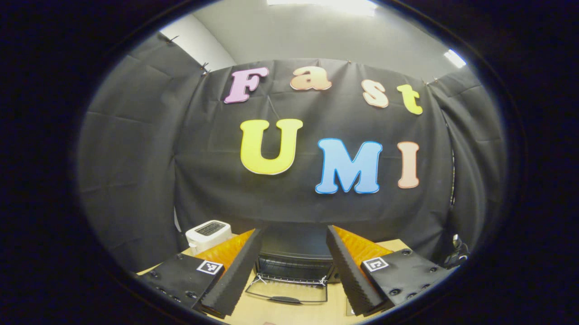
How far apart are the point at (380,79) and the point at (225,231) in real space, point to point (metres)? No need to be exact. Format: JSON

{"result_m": 1.33}

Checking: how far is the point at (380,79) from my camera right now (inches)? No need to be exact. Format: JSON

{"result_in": 25}

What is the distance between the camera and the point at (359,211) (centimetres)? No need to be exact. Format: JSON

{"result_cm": 68}

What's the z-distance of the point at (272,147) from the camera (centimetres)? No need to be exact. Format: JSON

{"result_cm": 73}

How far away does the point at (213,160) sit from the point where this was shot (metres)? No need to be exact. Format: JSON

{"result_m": 0.76}

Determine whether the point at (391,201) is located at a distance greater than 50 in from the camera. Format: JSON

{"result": false}

